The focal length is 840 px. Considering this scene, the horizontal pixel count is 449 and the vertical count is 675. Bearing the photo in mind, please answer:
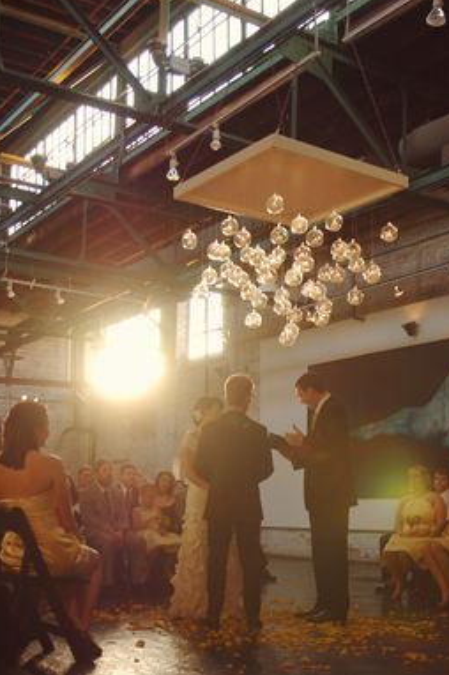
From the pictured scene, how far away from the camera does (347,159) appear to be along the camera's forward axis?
20.0ft

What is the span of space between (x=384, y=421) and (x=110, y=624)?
6507mm

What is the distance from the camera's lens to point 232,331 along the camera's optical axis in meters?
14.7

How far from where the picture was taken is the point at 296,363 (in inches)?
525

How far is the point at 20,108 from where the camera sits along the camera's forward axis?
9416 millimetres

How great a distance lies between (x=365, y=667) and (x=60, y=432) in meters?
17.9

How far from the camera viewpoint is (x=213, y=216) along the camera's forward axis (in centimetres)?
1127

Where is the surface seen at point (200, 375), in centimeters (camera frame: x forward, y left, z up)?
(1584, 44, -73)

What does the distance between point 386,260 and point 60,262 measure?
4.64 meters

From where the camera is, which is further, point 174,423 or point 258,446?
point 174,423

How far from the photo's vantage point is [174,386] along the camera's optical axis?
53.4ft

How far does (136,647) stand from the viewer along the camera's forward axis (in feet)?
15.9

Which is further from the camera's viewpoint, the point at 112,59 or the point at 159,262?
the point at 159,262

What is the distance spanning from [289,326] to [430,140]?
2336 millimetres

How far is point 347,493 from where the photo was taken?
19.9ft

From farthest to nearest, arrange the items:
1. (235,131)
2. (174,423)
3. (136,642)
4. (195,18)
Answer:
(174,423), (195,18), (235,131), (136,642)

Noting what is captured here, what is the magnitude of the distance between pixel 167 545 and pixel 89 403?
1356 centimetres

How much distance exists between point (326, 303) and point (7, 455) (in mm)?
4155

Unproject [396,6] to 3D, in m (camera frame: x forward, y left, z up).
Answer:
(6.86, -1.36, 2.58)

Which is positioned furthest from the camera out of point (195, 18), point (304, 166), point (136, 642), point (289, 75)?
point (195, 18)

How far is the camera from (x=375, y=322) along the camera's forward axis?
12021 millimetres

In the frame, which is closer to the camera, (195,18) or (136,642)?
(136,642)

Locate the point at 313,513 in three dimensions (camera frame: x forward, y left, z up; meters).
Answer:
(6.09, -0.66, -1.30)
